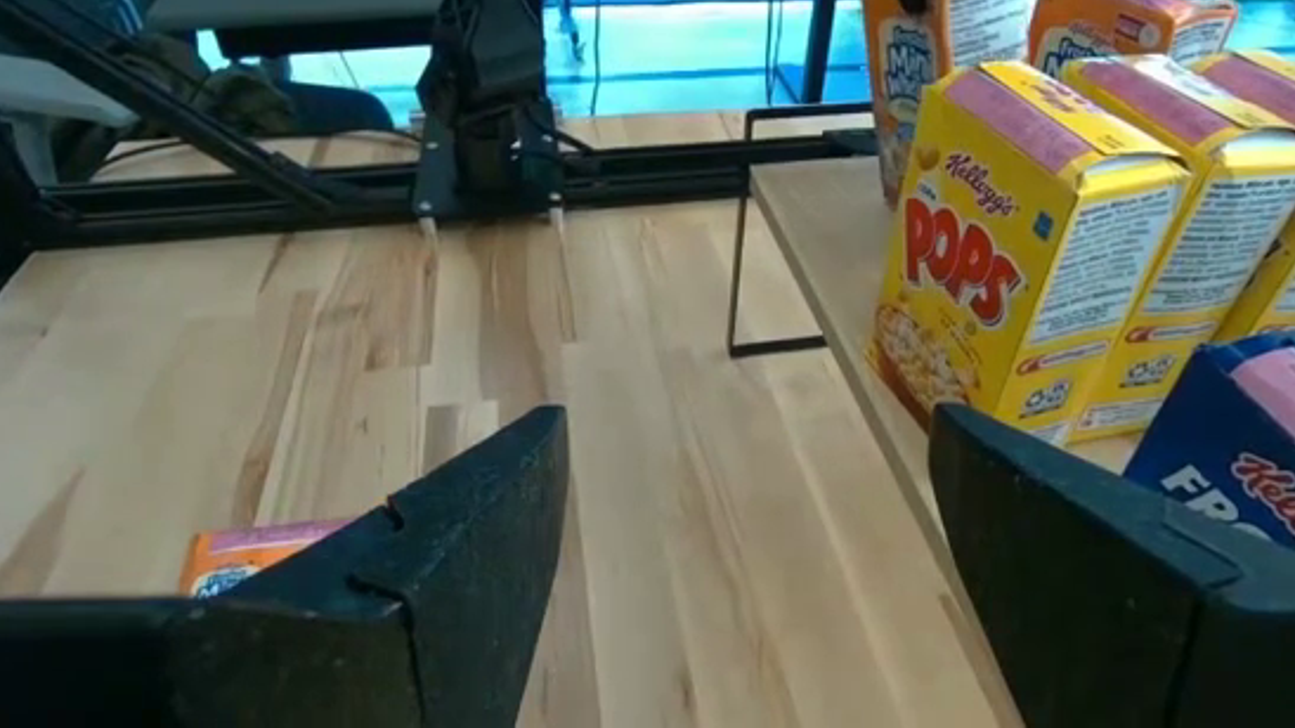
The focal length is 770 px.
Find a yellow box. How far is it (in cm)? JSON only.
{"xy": [1040, 185], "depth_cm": 21.0}
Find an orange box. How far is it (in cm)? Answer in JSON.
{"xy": [1114, 8], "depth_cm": 33.2}
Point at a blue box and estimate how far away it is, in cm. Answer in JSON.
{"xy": [1282, 445], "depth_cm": 13.4}
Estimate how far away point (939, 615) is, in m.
0.392
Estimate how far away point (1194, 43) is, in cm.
32.6
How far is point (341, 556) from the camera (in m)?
0.064
